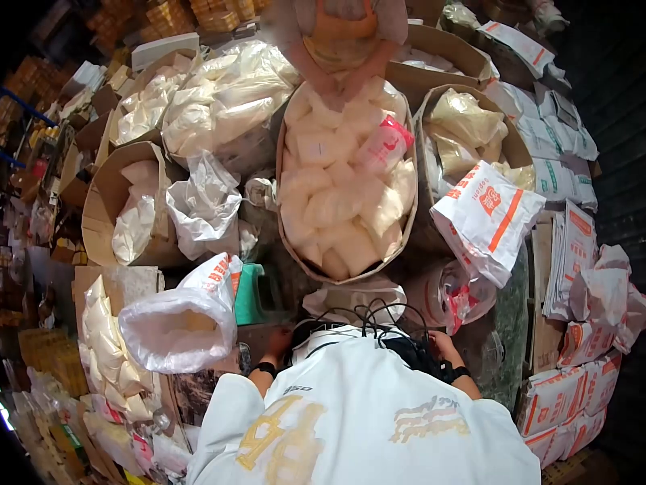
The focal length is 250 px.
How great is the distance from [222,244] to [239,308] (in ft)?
1.00

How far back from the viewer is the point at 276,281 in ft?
4.71

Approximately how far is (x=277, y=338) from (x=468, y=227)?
0.74 metres

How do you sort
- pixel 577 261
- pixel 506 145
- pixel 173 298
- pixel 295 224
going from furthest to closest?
pixel 577 261 → pixel 506 145 → pixel 295 224 → pixel 173 298

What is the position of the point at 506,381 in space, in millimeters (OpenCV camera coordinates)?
(1332, 1032, 1243)

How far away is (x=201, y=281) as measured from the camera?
0.74 meters

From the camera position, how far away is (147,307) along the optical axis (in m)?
0.57

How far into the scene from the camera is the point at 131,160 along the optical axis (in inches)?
44.12

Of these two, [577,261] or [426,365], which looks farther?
[577,261]

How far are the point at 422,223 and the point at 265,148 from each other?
2.562 ft

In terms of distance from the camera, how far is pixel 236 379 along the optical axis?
1.276 feet

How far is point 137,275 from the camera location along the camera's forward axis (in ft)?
2.82

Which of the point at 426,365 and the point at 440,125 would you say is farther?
the point at 440,125

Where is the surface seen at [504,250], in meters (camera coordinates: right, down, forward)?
(0.677, 0.027, 0.754)

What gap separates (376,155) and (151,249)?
1044 mm

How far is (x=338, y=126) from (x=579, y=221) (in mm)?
1881

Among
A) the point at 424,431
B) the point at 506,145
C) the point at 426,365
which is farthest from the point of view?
the point at 506,145

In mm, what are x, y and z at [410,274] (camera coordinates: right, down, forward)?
(525, 189, 1424)

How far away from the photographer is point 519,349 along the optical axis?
50.71 inches

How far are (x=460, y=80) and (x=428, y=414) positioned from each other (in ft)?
4.54

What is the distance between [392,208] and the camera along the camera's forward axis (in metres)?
0.79

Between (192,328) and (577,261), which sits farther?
(577,261)

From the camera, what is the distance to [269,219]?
1173 millimetres
